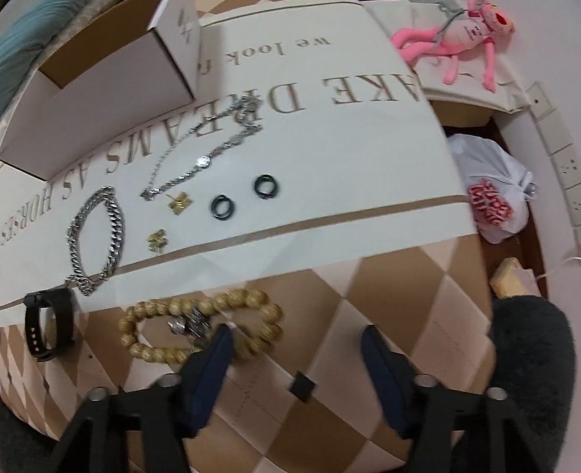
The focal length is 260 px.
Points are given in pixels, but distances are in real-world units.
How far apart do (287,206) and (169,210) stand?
0.070 meters

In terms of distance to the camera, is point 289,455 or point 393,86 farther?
point 393,86

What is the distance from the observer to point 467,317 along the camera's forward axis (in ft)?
0.383

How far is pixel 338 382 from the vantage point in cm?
11.6

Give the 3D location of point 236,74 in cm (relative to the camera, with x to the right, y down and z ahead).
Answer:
(-3.9, -11.9, 16.0)

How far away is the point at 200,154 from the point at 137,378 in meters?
0.144

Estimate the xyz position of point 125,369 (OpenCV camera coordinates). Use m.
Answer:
(-0.106, 0.081, 0.123)

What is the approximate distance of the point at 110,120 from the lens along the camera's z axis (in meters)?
0.140

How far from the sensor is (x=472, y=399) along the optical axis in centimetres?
5.6

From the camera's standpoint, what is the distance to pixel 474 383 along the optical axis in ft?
0.354

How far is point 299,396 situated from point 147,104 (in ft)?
0.673

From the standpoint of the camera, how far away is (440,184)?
133mm

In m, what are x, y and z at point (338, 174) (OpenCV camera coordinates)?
(0.026, -0.034, 0.138)

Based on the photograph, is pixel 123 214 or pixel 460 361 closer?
pixel 460 361

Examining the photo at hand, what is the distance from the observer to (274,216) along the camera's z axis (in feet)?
0.444

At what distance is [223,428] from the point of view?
113 mm

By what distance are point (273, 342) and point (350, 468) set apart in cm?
9.4

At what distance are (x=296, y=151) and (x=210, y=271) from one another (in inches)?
3.21

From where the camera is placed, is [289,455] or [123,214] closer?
[289,455]

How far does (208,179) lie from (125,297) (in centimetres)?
8.8

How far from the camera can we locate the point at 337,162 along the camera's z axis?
0.457 ft
